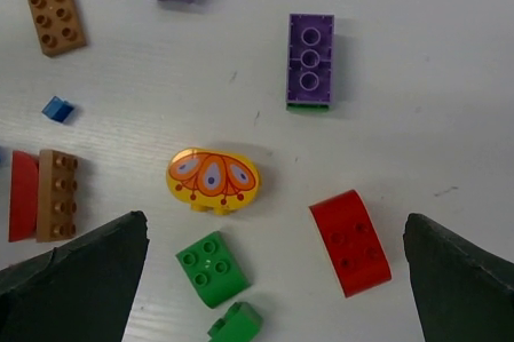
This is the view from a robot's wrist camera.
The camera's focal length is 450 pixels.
the red lego near column 342, row 220 grasp width: 3.1 centimeters
physical length of the red lego near column 342, row 220: 6.0 centimeters
the small blue lego near column 57, row 109 observed depth: 32.7 centimeters
